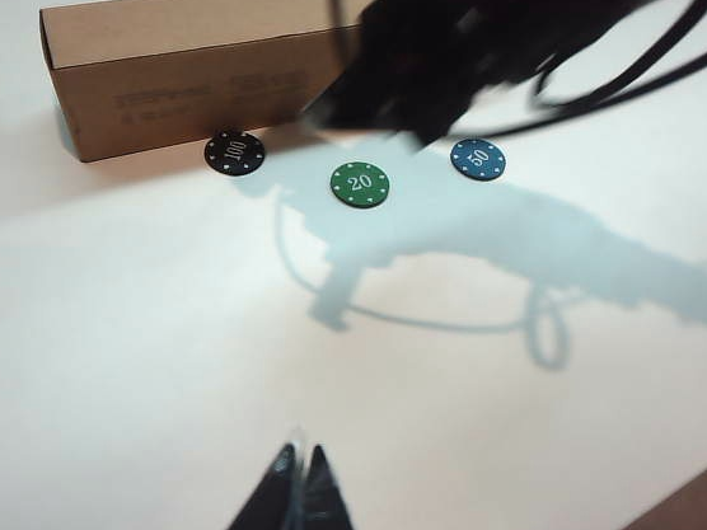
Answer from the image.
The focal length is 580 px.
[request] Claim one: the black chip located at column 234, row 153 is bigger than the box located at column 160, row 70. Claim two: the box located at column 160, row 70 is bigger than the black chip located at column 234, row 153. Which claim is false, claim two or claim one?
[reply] Claim one
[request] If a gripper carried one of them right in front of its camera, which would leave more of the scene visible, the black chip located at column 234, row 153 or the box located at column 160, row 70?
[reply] The black chip
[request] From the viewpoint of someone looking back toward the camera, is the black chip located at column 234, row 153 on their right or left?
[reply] Right
